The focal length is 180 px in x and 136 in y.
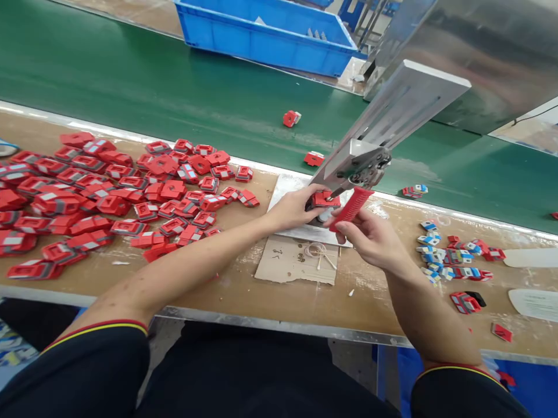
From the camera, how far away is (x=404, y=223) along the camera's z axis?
45.0 centimetres

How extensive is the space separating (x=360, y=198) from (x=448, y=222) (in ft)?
1.359

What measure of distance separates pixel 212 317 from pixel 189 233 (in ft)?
0.617

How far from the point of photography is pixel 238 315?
31.0 cm

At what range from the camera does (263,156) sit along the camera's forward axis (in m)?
0.507

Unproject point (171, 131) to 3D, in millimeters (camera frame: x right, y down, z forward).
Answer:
(-270, -261, 476)

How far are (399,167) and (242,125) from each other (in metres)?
0.501

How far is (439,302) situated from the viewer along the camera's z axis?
0.222 m

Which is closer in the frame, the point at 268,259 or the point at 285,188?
the point at 268,259

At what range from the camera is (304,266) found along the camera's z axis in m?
0.356

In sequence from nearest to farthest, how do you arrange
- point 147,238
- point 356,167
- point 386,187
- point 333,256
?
point 356,167 → point 147,238 → point 333,256 → point 386,187

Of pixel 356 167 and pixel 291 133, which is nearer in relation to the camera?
pixel 356 167

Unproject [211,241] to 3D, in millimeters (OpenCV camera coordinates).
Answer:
(-97, 63, 267)

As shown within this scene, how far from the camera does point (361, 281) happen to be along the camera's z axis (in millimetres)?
366

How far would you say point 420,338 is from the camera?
0.249m

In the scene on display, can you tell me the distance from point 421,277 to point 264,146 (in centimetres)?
49.9

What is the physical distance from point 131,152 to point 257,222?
1.272 ft

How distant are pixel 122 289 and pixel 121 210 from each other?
20.0cm

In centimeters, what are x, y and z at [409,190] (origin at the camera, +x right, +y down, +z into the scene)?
(36.8, -6.8, 49.6)

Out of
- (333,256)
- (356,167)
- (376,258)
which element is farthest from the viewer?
(333,256)

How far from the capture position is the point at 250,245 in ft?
0.944

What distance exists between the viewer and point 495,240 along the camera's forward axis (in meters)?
0.489

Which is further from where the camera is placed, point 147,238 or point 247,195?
point 247,195
